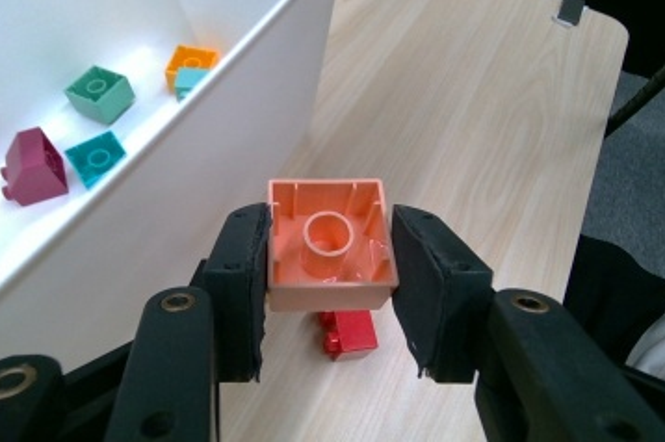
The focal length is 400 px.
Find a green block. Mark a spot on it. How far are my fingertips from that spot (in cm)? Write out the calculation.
Where the fingertips would meet: at (331, 245), depth ≈ 11.4 cm
Green block: at (101, 95), depth ≈ 28.1 cm
Forward = object depth − fingertip depth = 28.1 − 11.4 = 16.7 cm
Right of the fingertips ≈ -14.7 cm
Down from the fingertips ≈ -9.4 cm
Straight-line distance = √(forward² + right² + down²) = √(16.7² + (-14.7)² + (-9.4)²) = 24.2 cm
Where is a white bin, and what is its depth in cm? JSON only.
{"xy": [32, 279], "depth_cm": 9.9}
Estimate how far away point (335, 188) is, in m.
0.097
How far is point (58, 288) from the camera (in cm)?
11.1
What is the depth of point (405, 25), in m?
0.381
